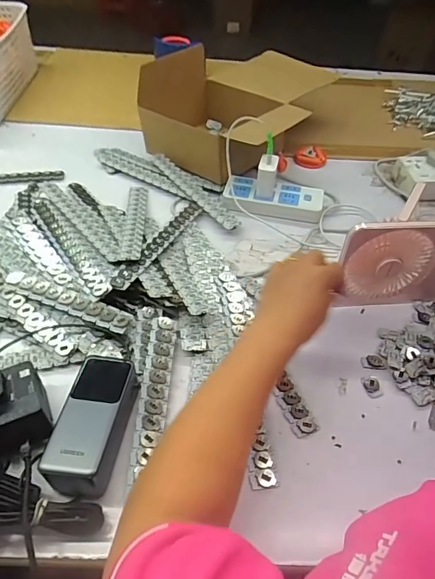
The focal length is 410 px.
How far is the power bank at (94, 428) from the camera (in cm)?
41.1
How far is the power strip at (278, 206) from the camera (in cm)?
69.9
